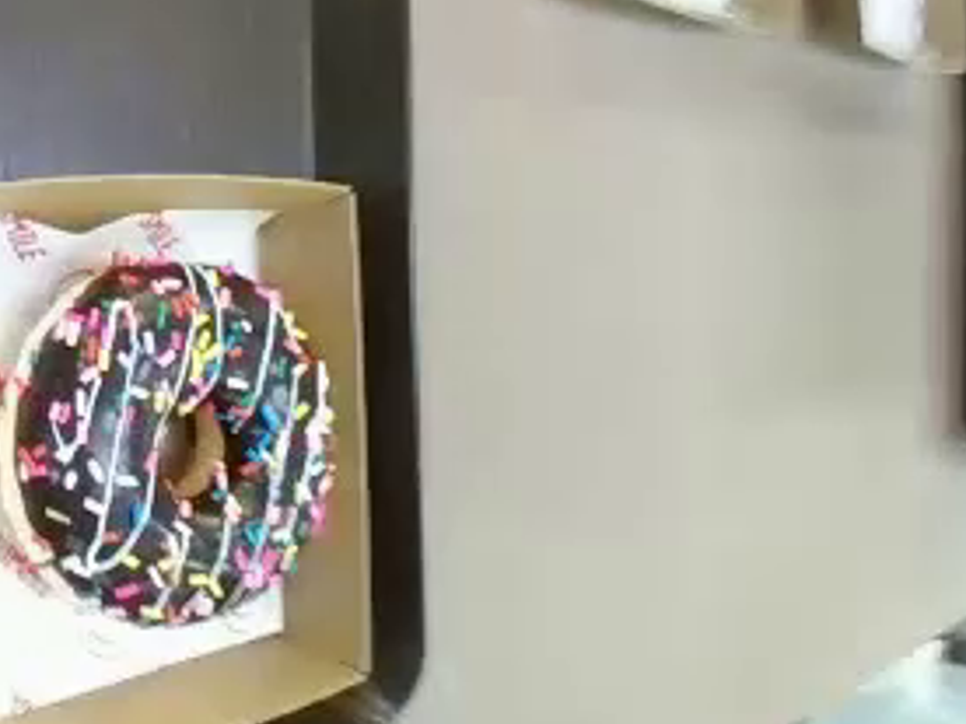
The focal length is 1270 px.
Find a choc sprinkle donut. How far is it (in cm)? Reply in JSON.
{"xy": [145, 348], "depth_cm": 29.2}
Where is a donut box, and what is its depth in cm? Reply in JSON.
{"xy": [57, 694], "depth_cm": 31.6}
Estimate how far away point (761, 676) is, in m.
0.60
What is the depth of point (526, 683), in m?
0.48
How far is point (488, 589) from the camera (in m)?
0.45
